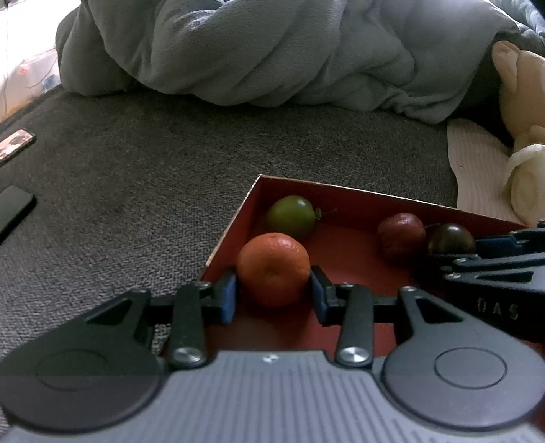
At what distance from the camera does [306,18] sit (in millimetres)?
235

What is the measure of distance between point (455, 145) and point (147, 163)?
0.361m

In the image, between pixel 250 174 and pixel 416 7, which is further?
pixel 416 7

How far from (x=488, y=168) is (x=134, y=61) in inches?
17.70

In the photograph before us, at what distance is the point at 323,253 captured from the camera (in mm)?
187

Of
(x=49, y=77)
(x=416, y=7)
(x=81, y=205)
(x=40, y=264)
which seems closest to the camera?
(x=40, y=264)

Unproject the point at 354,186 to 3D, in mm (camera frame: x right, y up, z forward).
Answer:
(71, 30, 237)

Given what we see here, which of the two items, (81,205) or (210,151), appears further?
(210,151)

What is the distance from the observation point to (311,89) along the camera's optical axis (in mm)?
307

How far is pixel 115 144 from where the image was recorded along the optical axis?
11.00 inches

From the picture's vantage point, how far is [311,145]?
280mm

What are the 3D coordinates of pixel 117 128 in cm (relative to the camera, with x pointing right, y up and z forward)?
(-19.6, 11.4, 30.5)

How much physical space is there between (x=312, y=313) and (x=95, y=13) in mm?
421

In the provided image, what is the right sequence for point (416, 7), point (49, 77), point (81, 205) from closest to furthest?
point (81, 205), point (416, 7), point (49, 77)

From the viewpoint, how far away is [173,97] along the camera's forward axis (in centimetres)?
36.5

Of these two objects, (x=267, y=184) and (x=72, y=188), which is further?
(x=72, y=188)

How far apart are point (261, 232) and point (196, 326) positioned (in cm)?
12.0

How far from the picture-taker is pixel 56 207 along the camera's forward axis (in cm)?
20.6

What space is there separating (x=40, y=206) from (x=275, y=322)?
241 millimetres

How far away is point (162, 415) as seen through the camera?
40mm

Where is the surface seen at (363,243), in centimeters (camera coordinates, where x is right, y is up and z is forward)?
(6.4, -1.6, 19.2)

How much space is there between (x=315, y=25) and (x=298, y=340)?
11.17 inches

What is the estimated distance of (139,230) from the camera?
195mm
